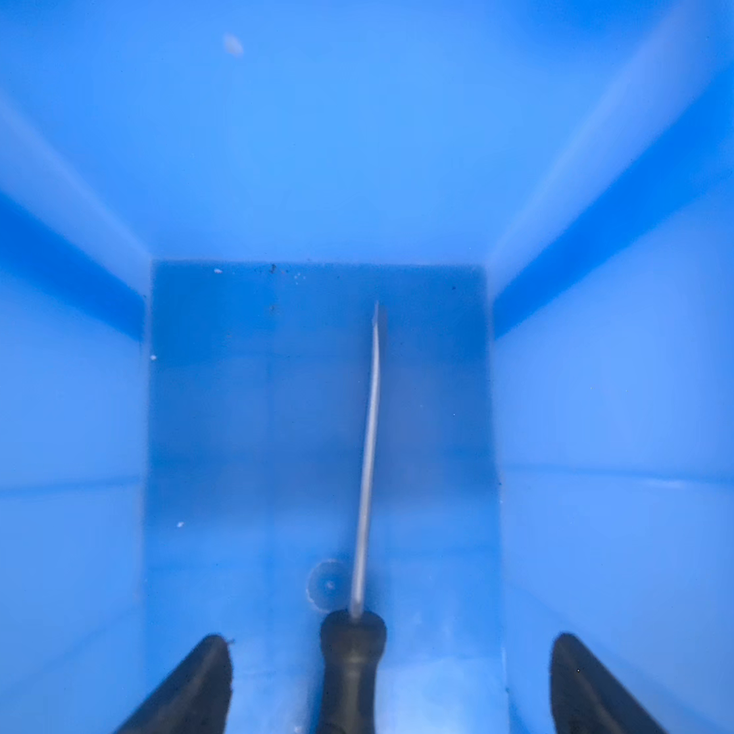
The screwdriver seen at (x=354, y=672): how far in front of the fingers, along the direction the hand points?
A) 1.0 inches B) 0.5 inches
A) 1.0 inches
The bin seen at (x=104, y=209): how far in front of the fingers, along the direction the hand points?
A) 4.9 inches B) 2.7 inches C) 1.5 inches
B) 2.7 inches
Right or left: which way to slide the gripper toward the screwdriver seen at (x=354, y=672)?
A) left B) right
A) left
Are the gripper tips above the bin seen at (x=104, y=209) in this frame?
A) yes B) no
B) no
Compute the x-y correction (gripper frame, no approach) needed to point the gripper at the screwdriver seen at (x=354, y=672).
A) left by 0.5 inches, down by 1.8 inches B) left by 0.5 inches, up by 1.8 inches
A) left by 0.5 inches, down by 1.8 inches
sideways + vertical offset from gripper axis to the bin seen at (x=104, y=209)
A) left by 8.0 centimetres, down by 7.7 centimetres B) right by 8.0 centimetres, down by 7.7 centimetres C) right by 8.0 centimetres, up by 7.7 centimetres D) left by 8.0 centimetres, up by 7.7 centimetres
D) left by 8.0 centimetres, up by 7.7 centimetres
